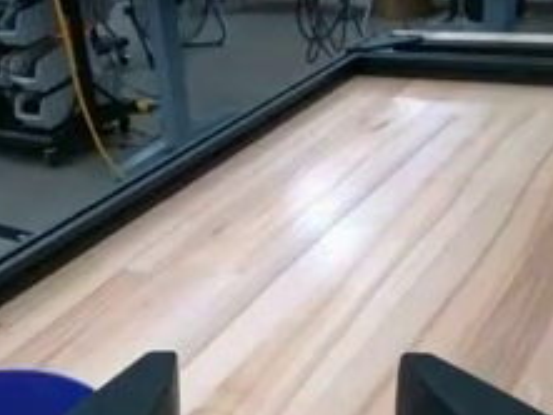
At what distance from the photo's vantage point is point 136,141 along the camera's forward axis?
3.165m

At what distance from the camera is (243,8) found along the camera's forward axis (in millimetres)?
4808

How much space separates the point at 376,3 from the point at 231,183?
9.804 ft

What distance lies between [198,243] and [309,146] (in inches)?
7.35

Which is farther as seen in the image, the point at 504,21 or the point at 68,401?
the point at 504,21

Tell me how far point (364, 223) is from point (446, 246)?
0.059 metres

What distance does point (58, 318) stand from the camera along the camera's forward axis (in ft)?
1.420

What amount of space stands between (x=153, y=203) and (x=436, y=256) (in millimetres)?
207

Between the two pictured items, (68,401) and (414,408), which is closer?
(414,408)

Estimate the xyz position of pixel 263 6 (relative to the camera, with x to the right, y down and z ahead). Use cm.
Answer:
(-8.2, -116.9, 481.0)

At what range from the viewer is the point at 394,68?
82.5 cm

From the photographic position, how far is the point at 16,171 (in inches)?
116.29

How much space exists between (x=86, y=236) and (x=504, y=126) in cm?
34.8

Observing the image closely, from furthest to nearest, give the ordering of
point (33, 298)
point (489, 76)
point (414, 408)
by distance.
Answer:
point (489, 76)
point (33, 298)
point (414, 408)

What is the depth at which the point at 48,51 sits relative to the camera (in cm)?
298.6

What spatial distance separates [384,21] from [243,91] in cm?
64.2

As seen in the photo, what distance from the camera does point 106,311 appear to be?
43.6 centimetres

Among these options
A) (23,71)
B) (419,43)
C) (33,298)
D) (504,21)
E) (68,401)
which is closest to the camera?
(68,401)

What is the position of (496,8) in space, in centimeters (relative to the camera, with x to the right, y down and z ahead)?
(64.2, -58.1, 246.6)

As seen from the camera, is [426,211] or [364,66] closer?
[426,211]

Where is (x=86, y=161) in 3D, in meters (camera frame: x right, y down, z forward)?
(-0.717, -0.172, 3.017)

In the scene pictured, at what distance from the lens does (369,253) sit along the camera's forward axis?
48.0cm

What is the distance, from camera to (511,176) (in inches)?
22.57
